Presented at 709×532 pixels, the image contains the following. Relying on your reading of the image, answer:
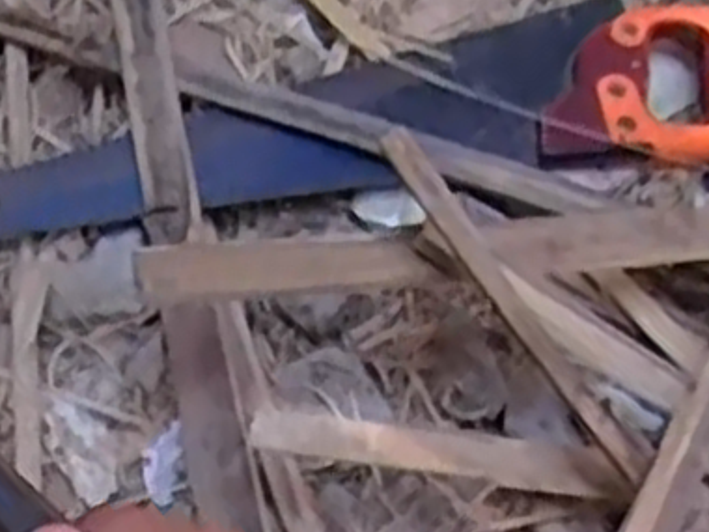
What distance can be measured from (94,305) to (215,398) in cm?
10.5

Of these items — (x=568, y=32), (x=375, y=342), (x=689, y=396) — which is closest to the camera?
(x=689, y=396)

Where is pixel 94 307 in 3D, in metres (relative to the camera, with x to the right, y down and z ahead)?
(-0.150, 0.024, 0.762)

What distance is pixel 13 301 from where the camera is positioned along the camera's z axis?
748mm

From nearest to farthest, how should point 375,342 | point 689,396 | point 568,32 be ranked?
point 689,396, point 375,342, point 568,32

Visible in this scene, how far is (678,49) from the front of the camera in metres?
0.864

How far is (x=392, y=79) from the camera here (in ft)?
2.680

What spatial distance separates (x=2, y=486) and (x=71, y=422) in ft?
1.116

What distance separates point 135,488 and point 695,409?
0.287 meters

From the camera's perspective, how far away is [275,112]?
79.0 centimetres

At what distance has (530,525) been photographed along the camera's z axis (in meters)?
0.696

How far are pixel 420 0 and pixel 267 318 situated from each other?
26.1 centimetres

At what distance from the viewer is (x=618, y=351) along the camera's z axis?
2.204 feet

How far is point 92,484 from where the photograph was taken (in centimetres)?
70.1

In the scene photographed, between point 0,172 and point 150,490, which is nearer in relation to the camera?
point 150,490

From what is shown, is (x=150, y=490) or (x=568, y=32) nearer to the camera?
(x=150, y=490)

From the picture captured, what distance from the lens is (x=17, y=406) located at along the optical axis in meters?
0.721

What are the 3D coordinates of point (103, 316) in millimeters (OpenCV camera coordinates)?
(-143, 29, 756)

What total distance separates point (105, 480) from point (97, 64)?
0.257 meters

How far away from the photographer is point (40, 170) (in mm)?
767

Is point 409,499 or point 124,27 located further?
point 124,27

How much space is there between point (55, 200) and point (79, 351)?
0.290 feet

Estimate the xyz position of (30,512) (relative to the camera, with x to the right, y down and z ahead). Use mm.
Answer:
(-95, 72, 387)
